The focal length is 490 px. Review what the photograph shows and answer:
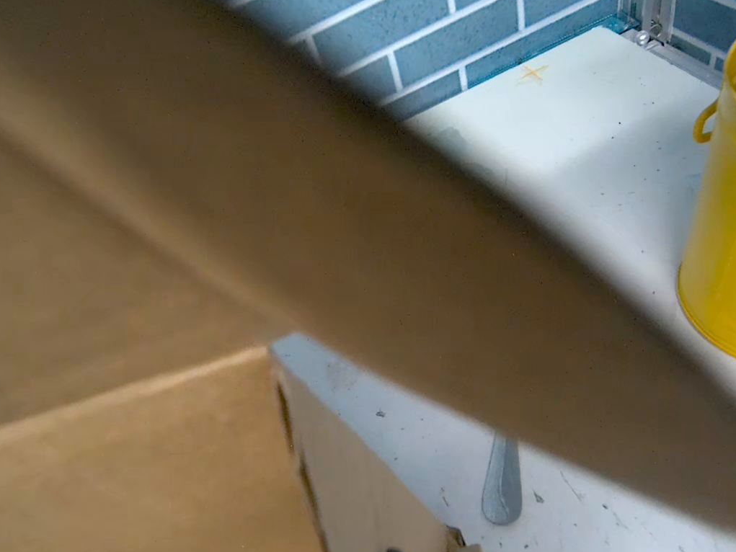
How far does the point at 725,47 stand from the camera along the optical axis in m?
0.431

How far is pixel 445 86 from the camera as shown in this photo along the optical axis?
19.19 inches

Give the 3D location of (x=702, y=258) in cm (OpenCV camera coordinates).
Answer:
(16.0, -0.8, 23.4)

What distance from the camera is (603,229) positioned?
1.020 feet

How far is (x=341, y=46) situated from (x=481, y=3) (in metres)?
0.132

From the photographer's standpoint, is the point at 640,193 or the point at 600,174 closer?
the point at 640,193

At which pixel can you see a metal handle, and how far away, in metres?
[501,488], 0.231 metres

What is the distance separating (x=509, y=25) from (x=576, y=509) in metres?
0.406

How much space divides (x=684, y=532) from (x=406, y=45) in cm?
39.9

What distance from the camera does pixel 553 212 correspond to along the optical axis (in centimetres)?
33.4

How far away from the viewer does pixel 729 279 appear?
8.62 inches

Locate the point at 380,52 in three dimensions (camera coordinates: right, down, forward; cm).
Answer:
(1.1, -18.7, 44.8)

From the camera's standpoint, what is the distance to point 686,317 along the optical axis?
258mm

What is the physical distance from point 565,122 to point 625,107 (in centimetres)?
4.3

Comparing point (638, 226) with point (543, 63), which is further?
point (543, 63)

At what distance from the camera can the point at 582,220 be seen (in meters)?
0.321

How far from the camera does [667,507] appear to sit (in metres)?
0.207

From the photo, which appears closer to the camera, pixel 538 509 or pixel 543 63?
pixel 538 509
